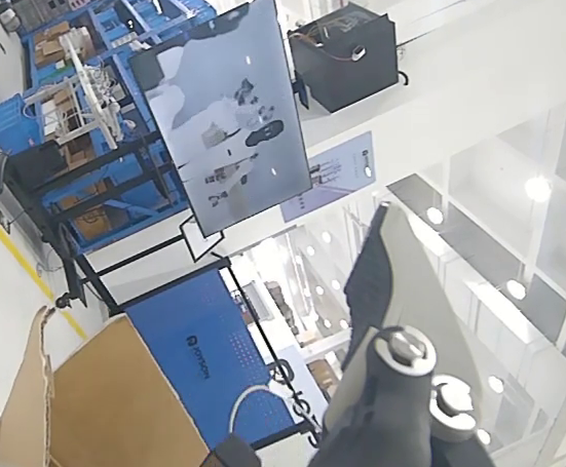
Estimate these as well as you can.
[request] What is the Euclidean distance between point (252, 130) and point (260, 126) (meters)?
[reply] 0.04 m
[request] Is point (260, 126) further away from the camera than point (528, 354)? (Y/N)
[reply] N
[request] So how far away from us is point (225, 109) in this picture (meters)?
[reply] 2.15 m
